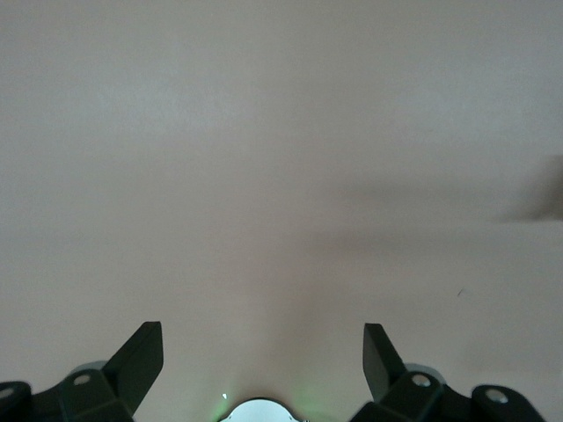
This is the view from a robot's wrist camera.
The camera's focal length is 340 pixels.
- i need the depth for point (x=124, y=128)
In inches, please.
- 23.1 inches
- I need to know: is point (x=273, y=109) over 40 inches from the camera?
- no
- does point (x=1, y=174) sit closer to the lens than point (x=124, y=348) does
- no
- Distance, point (x=135, y=223) to point (x=62, y=384), in inches?
- 21.8 inches
